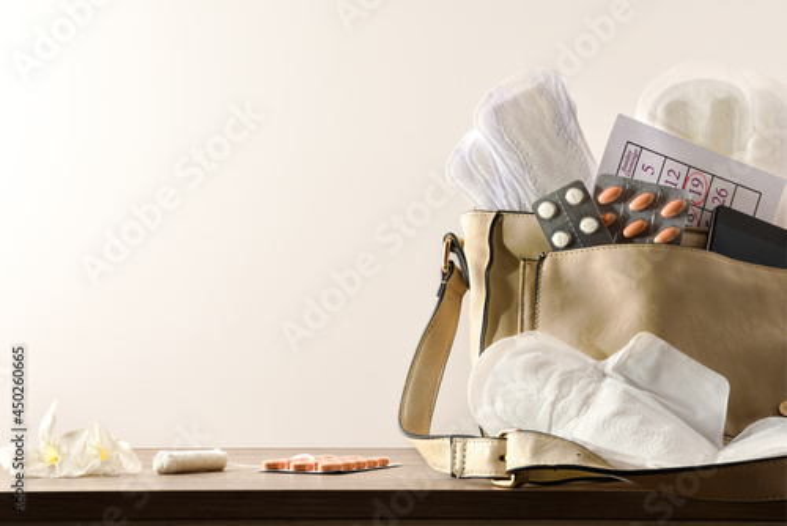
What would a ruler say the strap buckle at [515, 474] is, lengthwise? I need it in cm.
about 3.5 cm
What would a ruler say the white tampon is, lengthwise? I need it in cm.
about 4.8 cm
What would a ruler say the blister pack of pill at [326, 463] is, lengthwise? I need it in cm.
about 9.1 cm
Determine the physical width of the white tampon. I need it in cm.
about 1.4 cm
